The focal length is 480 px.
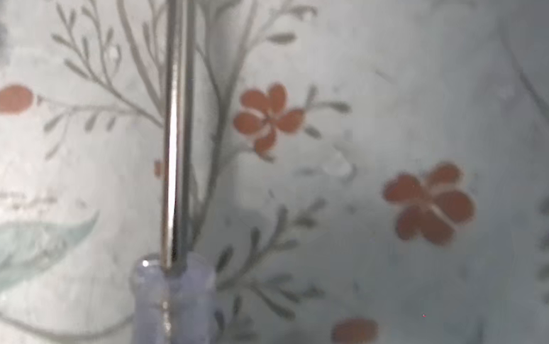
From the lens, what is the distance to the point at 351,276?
0.349 ft

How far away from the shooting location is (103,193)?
93mm

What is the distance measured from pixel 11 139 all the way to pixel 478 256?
97mm

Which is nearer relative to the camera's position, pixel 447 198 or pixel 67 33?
pixel 67 33

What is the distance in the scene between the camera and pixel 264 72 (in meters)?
0.09

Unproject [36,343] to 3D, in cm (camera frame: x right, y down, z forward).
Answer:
(-5.2, 3.5, 9.9)

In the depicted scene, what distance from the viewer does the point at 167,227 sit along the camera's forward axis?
92 mm

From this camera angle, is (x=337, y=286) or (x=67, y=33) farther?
(x=337, y=286)

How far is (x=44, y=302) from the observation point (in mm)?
97

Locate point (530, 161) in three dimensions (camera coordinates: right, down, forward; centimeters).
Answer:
(4.7, -0.3, 10.6)

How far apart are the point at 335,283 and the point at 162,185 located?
1.60 inches

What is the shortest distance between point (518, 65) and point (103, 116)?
79 millimetres

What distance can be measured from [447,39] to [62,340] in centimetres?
9.7

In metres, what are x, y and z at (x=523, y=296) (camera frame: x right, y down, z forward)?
(0.048, 0.023, 0.113)

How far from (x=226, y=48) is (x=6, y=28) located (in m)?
0.04

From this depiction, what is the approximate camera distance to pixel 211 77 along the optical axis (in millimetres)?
91

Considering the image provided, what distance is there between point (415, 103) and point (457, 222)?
0.03 meters

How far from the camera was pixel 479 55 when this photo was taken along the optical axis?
0.10 meters

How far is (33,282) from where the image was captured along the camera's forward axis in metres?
0.10

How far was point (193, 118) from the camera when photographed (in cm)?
9.2
